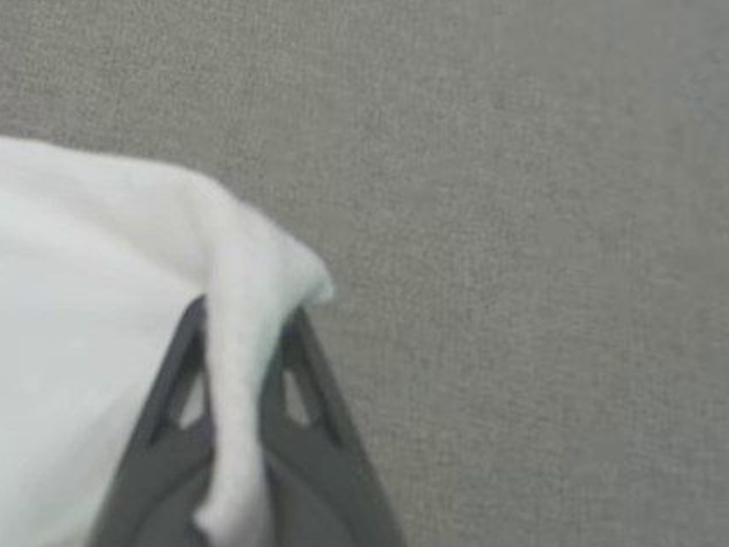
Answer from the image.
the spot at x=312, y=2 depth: 31.0 cm
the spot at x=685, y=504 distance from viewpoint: 27.5 cm
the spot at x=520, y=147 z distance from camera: 31.0 cm
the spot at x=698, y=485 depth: 28.0 cm
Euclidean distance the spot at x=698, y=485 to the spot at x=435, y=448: 8.9 cm
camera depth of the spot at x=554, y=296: 28.8 cm
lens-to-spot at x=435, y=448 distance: 25.2 cm
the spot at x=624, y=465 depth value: 27.3 cm
